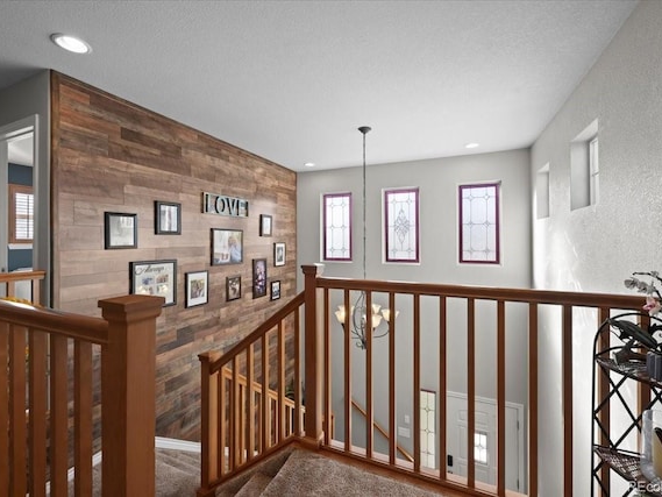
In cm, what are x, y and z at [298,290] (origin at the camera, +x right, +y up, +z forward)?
(-56, -72, 622)

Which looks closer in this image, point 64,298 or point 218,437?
point 218,437

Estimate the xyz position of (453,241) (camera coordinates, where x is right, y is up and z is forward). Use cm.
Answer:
(179, 10, 529)

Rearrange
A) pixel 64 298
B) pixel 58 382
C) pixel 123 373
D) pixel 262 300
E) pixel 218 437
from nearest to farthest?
pixel 123 373 < pixel 58 382 < pixel 218 437 < pixel 64 298 < pixel 262 300

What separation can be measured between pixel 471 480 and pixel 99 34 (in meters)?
3.13

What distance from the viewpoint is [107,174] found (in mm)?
3017

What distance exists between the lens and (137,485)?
889 millimetres

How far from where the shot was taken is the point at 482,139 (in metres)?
4.35

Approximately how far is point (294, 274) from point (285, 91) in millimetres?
3690

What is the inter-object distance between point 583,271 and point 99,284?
12.5 ft

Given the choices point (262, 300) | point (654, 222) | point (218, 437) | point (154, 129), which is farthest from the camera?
point (262, 300)

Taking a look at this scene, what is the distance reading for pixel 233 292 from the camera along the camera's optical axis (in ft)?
15.2

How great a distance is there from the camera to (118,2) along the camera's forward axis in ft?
6.23

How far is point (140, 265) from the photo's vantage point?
330cm

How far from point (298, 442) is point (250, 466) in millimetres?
332

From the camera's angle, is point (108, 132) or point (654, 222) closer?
point (654, 222)

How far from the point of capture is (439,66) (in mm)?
2559

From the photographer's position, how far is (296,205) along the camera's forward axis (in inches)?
250

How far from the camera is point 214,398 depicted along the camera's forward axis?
7.41ft

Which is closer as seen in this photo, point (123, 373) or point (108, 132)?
point (123, 373)

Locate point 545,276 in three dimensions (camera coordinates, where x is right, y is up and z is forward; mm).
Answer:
(2425, -316, 4086)

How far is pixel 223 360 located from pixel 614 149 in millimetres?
2622

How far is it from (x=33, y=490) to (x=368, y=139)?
13.3 feet
